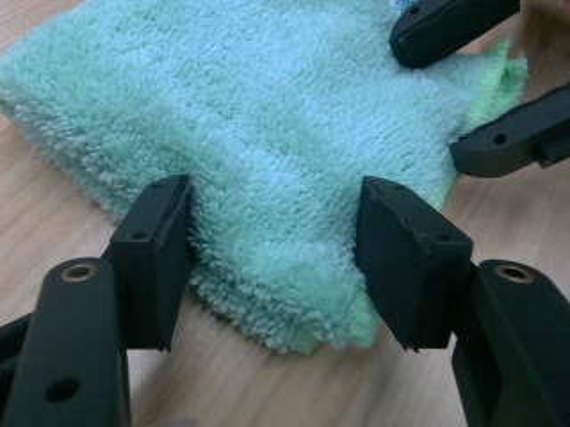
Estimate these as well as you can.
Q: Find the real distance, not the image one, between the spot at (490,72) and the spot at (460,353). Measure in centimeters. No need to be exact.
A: 10 cm.
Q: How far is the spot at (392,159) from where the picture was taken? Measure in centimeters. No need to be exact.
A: 11 cm.
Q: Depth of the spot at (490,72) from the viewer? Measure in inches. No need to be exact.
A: 5 in.
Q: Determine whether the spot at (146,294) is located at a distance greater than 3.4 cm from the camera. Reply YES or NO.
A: YES.
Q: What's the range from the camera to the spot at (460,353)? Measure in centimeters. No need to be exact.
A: 7 cm.
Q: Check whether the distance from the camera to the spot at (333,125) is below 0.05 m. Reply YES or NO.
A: NO.
